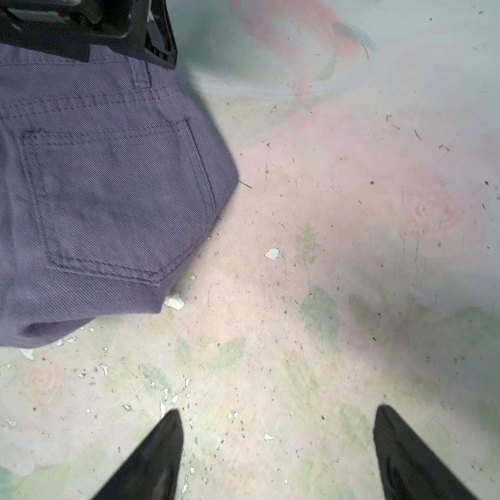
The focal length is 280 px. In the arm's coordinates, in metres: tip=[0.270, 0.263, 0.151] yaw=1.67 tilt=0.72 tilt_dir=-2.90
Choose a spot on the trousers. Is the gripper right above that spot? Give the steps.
Trousers: at (41, 194)
Where the gripper would land: (291, 368)
Offset right in the image ≈ -0.156 m
Offset up in the image ≈ 0.109 m
Image right, in the arm's axes = (cos(yaw), sin(yaw)) = (cos(1.67), sin(1.67)) = (-0.099, 0.995)
Image up, in the arm's axes = (-sin(yaw), cos(yaw)) = (-0.995, -0.099)
Move = offset right × image right + offset up × image up = -0.156 × (-0.099, 0.995) + 0.109 × (-0.995, -0.099) = (-0.093, -0.166) m
Goal = tip + move = (0.270, 0.263) + (-0.093, -0.166) = (0.177, 0.097) m
Distance to move = √((-0.093)² + (-0.166)²) = 0.190 m
Lined up (within 0.02 m)? 0.190 ≥ 0.02, so no
